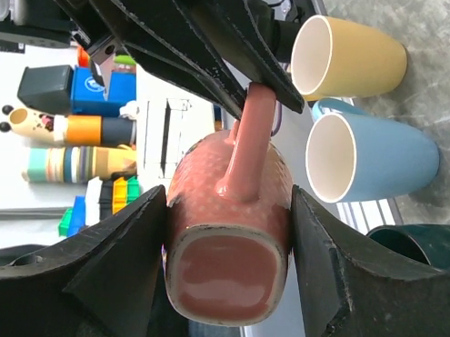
[request] How much lateral travel brings the tool tip in line with the mug at 364,158, in cm?
[reply] 10.6cm to the right
[request] How far to the side of the end effector does the yellow cup at 344,58 lie, in cm?
[reply] 10.2cm to the right
[request] Guess how far the yellow cup at 344,58 is from the lens. Answer in cm.
[reply] 33.8cm
[request] Estimate how much forward motion is left before the fingertips come level with the mug at 364,158. Answer in cm.
[reply] 10.1cm
